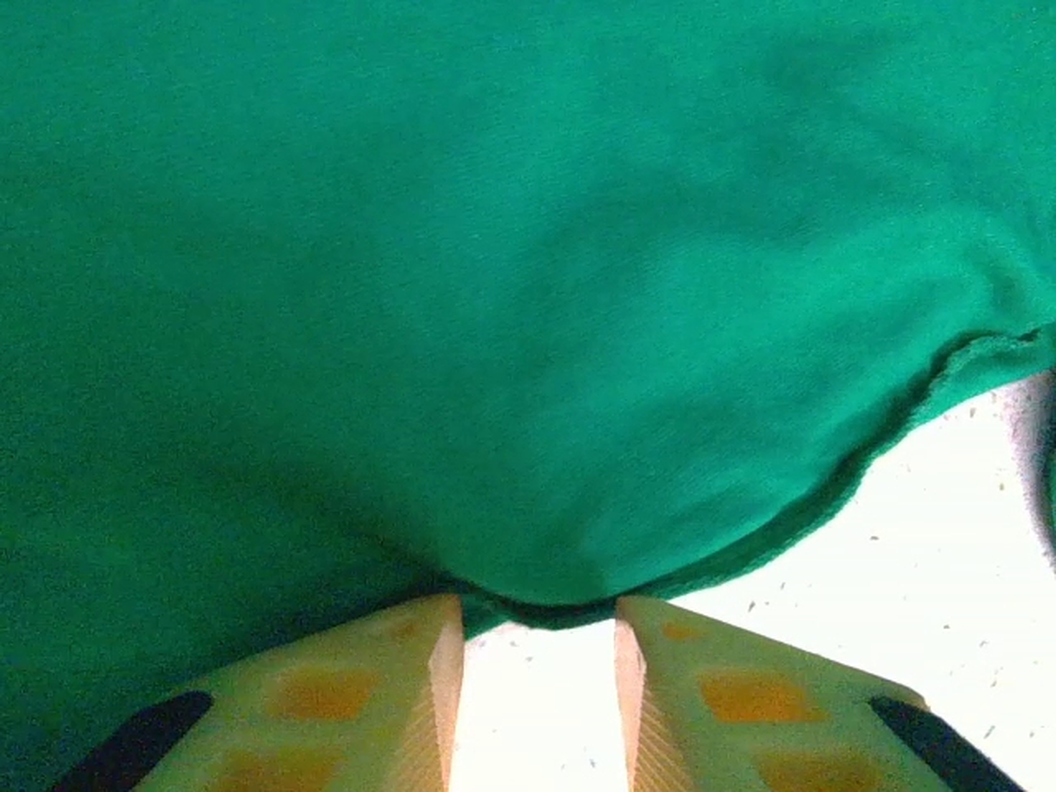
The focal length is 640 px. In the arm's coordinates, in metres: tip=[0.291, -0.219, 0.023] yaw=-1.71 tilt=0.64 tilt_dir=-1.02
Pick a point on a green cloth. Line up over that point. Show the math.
Green cloth: pixel (537, 309)
Going straight down, the gripper lands at: (531, 626)
Error right in the image ≈ 0.001 m
Error up in the image ≈ 0.046 m
Image right, in the arm's axes = (cos(yaw), sin(yaw)) = (cos(-1.71), sin(-1.71)) = (-0.139, -0.990)
Image up, in the arm's axes = (-sin(yaw), cos(yaw)) = (0.990, -0.139)
Move = error right * image right + error up * image up = 0.001 * (-0.139, -0.990) + 0.046 * (0.990, -0.139) = (0.045, -0.007) m
New position = tip + move = (0.291, -0.219) + (0.045, -0.007) = (0.336, -0.226) m
Length of the move = sqrt(0.045^2 + (-0.007)^2) = 0.046 m
Already lined up (within 0.02 m)? 0.046 >= 0.02, so no
